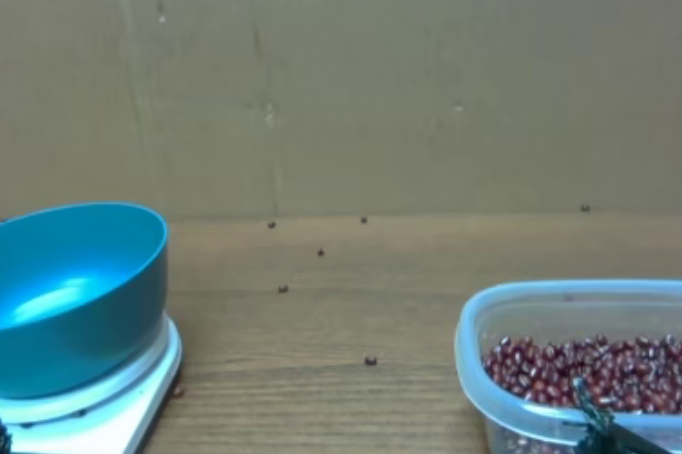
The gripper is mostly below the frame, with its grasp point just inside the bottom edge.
Robot, how far are your fingertips from the blue bowl at (x=33, y=302)? I need it in mm. A rough figure will do.

approx. 394mm

to get to the white scale at (x=66, y=453), which way does the gripper go and how far on each axis
I need it in mm. A rough figure will do.

130mm left; 177mm down; 175mm forward

